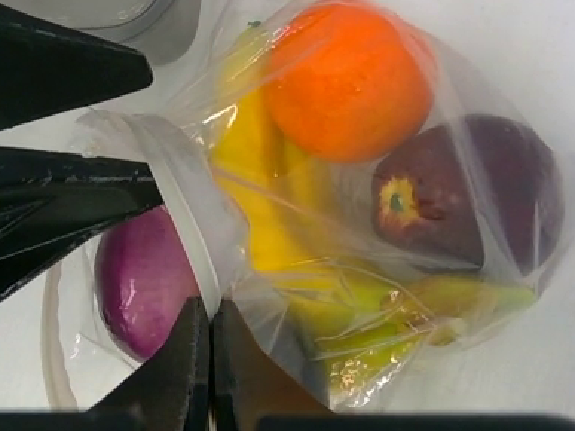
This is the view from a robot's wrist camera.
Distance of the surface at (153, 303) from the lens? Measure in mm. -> 234 millimeters.
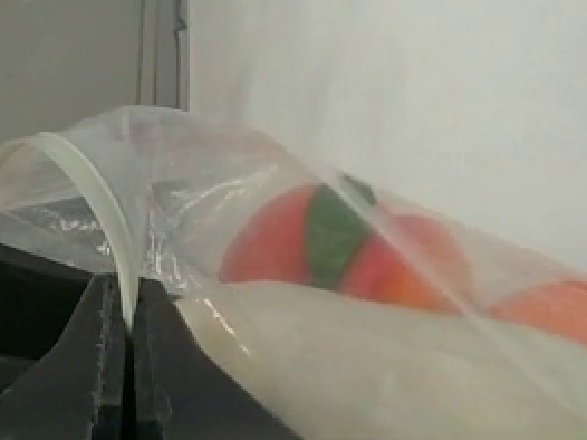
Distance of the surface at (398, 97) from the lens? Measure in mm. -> 469 millimeters.
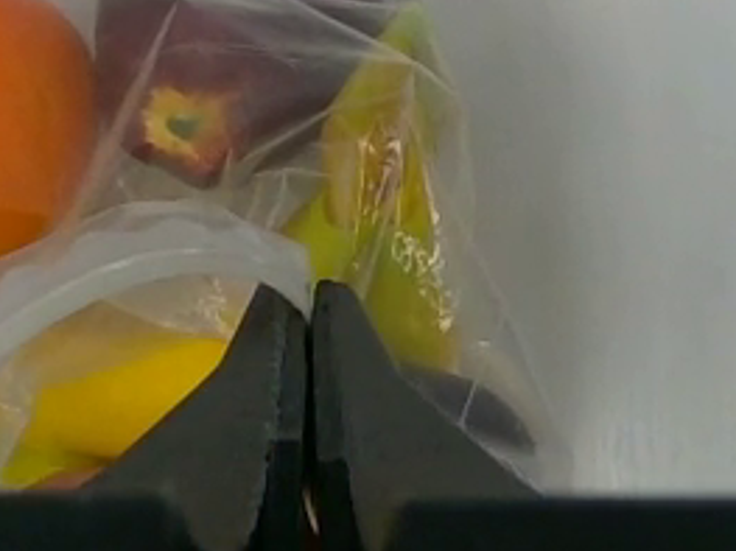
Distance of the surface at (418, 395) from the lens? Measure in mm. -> 103 millimeters.
